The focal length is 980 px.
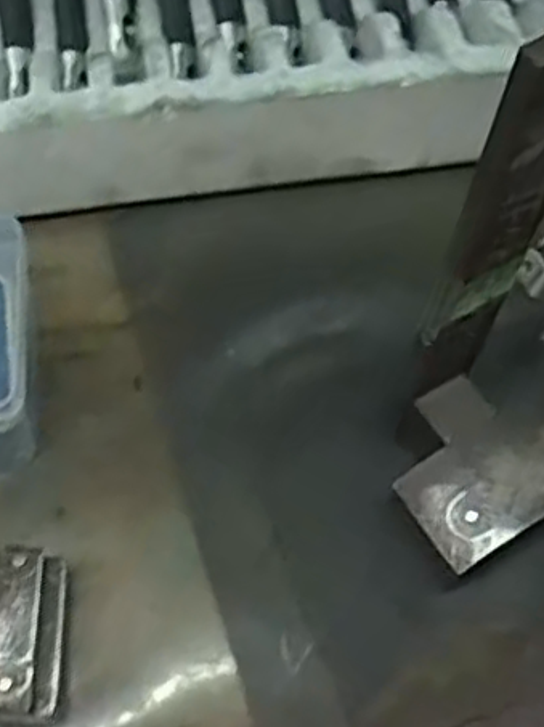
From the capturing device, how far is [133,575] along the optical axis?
51.1 centimetres

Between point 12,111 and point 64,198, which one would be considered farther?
point 64,198

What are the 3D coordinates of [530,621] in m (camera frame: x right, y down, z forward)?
(0.122, 0.122, 0.504)

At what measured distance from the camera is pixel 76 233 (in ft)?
1.97

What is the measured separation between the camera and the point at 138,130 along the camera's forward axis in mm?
538

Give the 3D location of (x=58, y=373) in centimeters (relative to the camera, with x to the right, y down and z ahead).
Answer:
(-12.2, 0.5, 55.7)

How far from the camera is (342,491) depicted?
1.729 feet

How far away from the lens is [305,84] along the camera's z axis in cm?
54.7

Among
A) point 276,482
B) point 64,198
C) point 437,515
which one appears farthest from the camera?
point 64,198

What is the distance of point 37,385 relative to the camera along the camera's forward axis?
1.815ft

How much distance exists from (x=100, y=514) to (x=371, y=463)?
14.5 cm

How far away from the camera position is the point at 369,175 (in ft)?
2.06

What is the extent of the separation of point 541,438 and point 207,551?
17.4cm

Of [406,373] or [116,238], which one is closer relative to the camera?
[406,373]

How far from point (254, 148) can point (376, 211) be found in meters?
0.11

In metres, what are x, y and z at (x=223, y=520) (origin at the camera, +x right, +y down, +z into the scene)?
(-0.026, 0.081, 0.522)

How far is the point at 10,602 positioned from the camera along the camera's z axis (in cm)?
44.7

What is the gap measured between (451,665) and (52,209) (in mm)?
340

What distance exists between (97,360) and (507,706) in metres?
0.27

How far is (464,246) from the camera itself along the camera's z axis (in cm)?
38.5

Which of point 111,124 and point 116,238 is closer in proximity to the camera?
point 111,124

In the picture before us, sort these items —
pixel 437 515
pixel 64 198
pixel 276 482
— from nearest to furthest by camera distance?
pixel 437 515 → pixel 276 482 → pixel 64 198

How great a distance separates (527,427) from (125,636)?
22.2 cm
